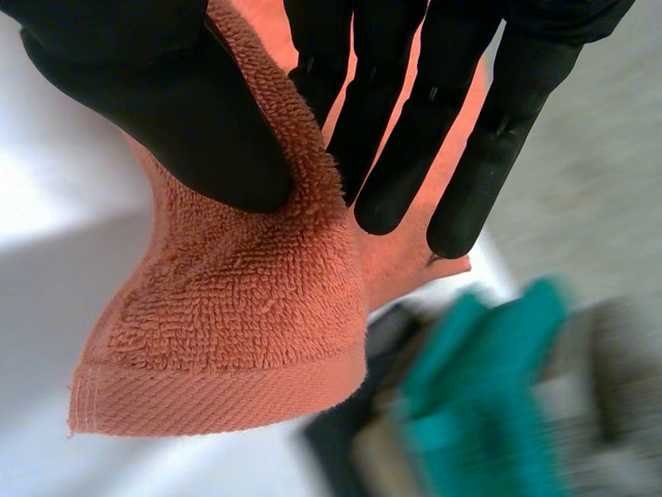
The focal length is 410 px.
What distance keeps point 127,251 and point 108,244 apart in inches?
0.44

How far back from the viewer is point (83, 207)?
0.23m

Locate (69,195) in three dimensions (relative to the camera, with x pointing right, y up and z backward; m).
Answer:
(-0.144, 0.028, -0.226)

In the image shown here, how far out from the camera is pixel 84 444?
0.19 metres

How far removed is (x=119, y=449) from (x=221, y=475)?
0.199 ft

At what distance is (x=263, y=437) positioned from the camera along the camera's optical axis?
257mm

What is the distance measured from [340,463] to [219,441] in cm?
8.0

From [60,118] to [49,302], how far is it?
0.366 ft

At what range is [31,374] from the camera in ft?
0.60

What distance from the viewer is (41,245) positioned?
0.676ft

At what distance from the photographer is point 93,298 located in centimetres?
21.5

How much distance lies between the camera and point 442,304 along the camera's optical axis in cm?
50.5

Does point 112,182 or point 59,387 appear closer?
point 59,387

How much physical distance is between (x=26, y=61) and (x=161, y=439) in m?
0.23

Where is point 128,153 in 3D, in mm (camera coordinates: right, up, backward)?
(-129, 59, -262)

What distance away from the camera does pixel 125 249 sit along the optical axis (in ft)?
0.78

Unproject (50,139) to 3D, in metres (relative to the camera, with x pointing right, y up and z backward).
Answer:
(-0.157, 0.060, -0.229)

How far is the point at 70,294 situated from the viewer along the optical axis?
208 millimetres

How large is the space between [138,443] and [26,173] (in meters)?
0.15
